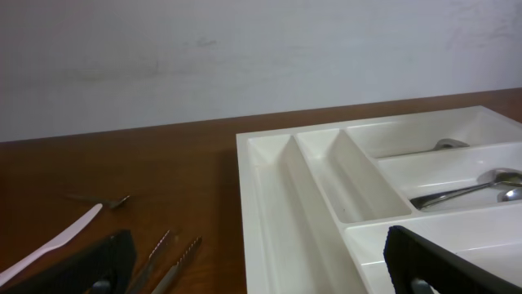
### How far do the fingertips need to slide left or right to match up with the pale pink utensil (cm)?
25.0 centimetres left.

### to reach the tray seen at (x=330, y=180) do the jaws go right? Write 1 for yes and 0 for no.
1

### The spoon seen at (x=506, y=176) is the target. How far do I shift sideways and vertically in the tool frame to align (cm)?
33.7 centimetres right; 12.2 centimetres down.

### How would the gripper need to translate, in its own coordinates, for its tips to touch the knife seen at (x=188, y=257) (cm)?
8.2 centimetres left; 16.6 centimetres down; 13.9 centimetres forward.

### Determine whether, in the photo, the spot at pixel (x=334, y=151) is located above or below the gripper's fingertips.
Above.

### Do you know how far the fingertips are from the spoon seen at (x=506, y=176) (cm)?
43.0 centimetres.

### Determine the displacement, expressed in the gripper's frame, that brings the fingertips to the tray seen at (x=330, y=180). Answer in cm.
10.2 centimetres right; 14.6 centimetres down; 26.3 centimetres forward.

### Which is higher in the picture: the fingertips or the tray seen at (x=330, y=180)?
The tray seen at (x=330, y=180).

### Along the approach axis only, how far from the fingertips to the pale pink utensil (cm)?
17.6 centimetres.

